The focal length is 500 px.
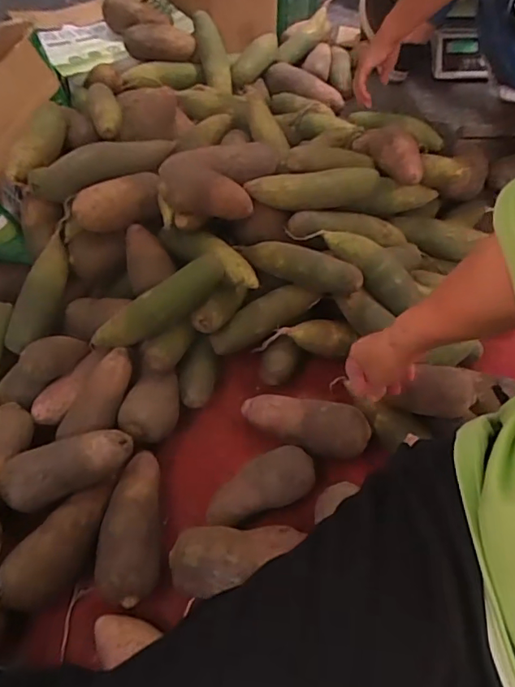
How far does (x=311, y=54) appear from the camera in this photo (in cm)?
119.1

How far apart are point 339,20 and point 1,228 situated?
3.732 ft

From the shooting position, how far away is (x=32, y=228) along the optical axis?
79.6 cm

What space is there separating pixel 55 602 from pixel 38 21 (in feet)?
3.947

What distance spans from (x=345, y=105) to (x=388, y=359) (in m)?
0.855

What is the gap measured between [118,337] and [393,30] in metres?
0.704

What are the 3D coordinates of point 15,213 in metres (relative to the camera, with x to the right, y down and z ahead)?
(-0.414, -0.222, 0.845)

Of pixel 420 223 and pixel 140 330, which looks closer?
pixel 140 330

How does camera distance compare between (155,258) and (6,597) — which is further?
(155,258)

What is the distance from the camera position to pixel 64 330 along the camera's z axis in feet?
2.551

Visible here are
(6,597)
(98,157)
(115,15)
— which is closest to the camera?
(6,597)

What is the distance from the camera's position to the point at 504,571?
25.4 cm

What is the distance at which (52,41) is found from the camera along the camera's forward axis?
1.097 m

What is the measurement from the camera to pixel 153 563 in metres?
0.583

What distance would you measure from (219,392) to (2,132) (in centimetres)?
63.8

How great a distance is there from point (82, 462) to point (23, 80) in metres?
0.735

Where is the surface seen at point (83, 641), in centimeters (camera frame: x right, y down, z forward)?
(-20.6, 35.3, 58.5)

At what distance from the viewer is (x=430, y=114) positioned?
1.183m

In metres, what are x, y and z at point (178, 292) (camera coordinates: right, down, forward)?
(-0.110, -0.070, 0.685)

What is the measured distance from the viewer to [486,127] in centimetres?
114.3

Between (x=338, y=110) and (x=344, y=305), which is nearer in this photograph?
(x=344, y=305)

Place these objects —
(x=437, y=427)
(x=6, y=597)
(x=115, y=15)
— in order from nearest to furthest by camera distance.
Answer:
(x=6, y=597) → (x=437, y=427) → (x=115, y=15)

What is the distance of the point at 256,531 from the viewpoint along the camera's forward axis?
61.3 centimetres
